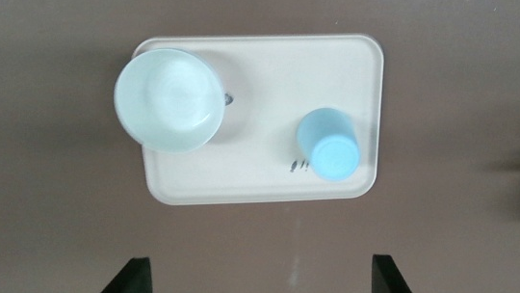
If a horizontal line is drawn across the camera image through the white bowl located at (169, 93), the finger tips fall below it.
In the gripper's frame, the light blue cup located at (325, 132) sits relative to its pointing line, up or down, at 2.7 cm up.
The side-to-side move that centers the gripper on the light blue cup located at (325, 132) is 5.4 cm to the right.
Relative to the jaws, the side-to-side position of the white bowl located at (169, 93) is 13.0 cm to the left.
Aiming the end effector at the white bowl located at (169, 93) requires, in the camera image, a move up.
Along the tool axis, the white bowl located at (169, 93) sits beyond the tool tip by 28.8 cm.
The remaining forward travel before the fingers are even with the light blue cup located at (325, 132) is 26.1 cm.
